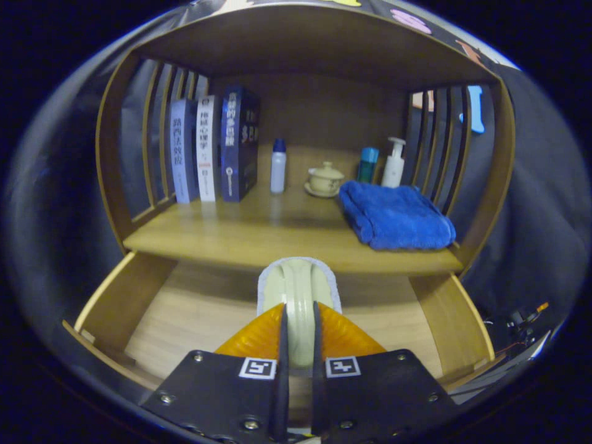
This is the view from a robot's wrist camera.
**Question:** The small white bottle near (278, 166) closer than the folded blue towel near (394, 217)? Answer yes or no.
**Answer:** No

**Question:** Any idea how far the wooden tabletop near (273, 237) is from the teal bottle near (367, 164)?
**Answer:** Roughly 29.7 cm

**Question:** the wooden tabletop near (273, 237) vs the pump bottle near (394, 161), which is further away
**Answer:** The pump bottle

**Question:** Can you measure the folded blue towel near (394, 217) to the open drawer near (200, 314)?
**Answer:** Roughly 33.5 cm

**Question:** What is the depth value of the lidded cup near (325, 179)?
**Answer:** Roughly 40.2 cm

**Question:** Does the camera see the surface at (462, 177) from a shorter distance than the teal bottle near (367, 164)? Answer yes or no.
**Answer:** Yes

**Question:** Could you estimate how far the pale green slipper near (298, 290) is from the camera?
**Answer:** Roughly 14.4 cm

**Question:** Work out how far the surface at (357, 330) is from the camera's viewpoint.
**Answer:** Roughly 9.6 cm

